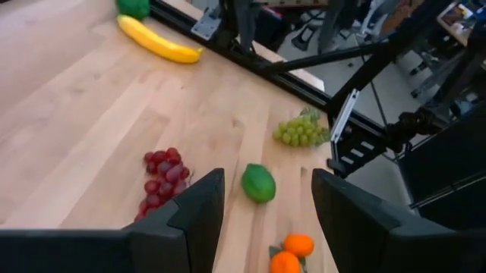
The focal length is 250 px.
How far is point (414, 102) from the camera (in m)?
3.91
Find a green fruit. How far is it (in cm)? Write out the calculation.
Pixel: (259, 186)
Edges: (258, 164), (258, 202)
Apparent size = 202 − 164 = 38 px
Real size ≈ 6.2 cm
Depth = focal length × real size ÷ apparent size = 250 × 6.2 ÷ 38 = 40.8 cm
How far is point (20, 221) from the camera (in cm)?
26.2
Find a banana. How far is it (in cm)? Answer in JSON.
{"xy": [176, 52], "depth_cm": 52.6}
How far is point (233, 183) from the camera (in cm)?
42.1
